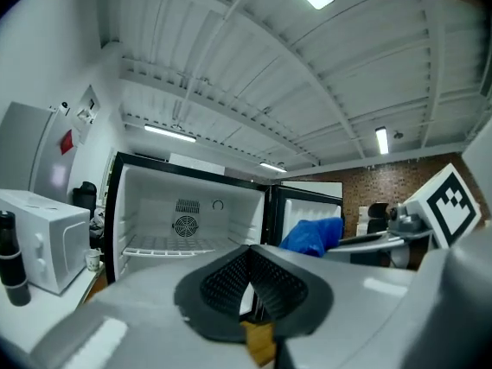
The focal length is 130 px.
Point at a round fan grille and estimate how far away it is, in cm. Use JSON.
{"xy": [187, 225], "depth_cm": 44.6}
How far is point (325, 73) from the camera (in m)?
1.298
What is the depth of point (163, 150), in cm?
324.0
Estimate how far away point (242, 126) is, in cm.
282.6
